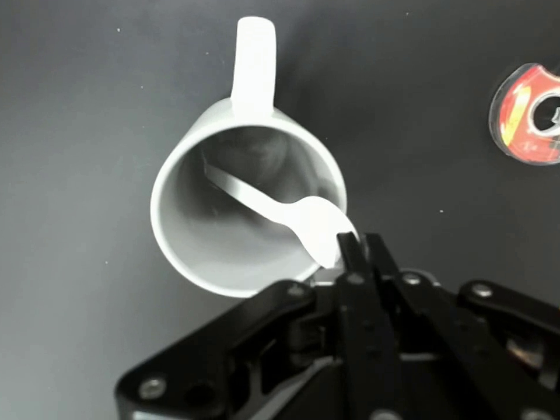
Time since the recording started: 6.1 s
quick q: the white spoon @ (316,224) farther from cam than the red tape dispenser @ (543,119)? Return a boolean. false
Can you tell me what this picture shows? A black gripper is at a white spoon that sits partly in a white mug on a dark surface, with a round red item at the right edge.
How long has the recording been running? The recording has been running for 6.1 s.
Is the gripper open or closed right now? Closed, at the spoon
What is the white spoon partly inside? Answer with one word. Mug
